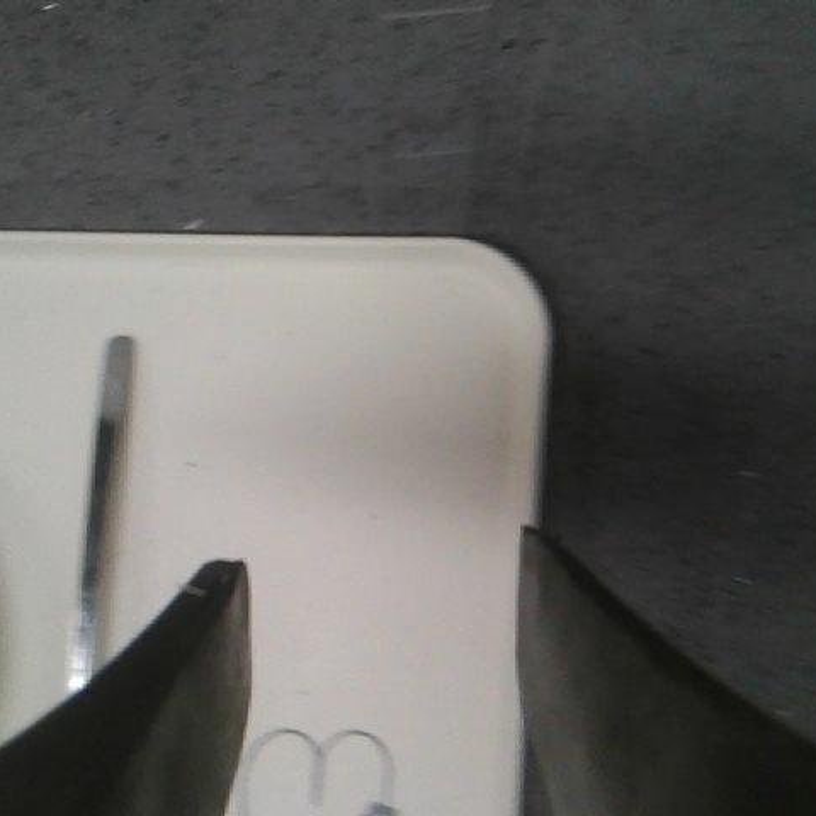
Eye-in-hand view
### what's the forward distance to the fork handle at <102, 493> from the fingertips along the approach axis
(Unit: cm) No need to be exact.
14

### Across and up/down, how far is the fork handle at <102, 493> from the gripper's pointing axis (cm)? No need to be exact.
left by 9; down by 6

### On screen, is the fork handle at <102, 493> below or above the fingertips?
above

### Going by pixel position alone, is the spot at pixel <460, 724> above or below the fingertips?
below

